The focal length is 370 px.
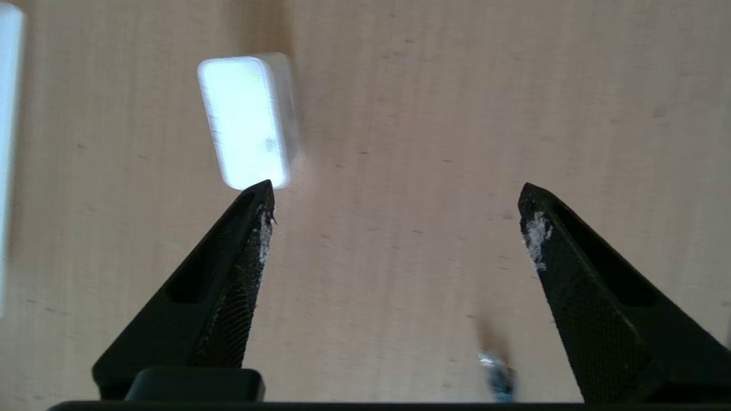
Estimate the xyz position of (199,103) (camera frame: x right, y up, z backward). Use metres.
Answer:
(-0.101, 0.066, -0.224)

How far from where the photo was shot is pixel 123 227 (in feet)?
0.77

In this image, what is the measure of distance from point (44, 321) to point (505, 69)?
1.089 feet

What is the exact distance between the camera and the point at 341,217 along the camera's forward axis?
22.2 centimetres

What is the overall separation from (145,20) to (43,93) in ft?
0.27

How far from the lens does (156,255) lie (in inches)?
9.19

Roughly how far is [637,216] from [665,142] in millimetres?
43

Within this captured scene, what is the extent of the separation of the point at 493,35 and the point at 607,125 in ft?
0.27

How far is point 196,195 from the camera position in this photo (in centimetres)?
22.8

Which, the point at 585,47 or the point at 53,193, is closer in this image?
the point at 585,47

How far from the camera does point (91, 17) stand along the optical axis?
227mm

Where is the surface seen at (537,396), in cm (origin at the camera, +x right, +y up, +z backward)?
(10.4, -11.2, -22.3)

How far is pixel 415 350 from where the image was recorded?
0.23 metres

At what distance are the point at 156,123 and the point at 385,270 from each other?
0.547 feet

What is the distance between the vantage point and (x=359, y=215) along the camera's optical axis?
221 millimetres

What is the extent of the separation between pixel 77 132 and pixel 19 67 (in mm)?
53

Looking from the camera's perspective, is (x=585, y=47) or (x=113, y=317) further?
(x=113, y=317)

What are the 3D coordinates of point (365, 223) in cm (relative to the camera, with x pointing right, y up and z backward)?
(0.0, -0.7, -22.1)

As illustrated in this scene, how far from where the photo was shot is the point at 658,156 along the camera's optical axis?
0.21m

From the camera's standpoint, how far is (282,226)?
0.23 metres
